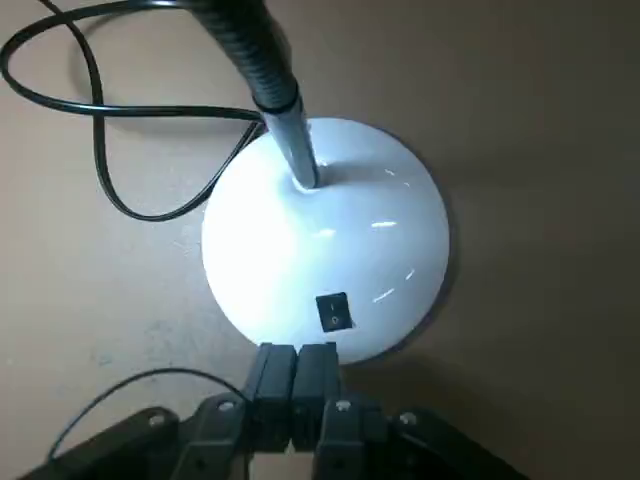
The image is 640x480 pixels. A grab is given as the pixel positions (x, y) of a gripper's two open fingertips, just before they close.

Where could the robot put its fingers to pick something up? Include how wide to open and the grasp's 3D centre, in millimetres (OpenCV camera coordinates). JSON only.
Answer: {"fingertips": [[301, 311], [369, 304]], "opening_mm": 37, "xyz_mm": [7, 35, 210]}

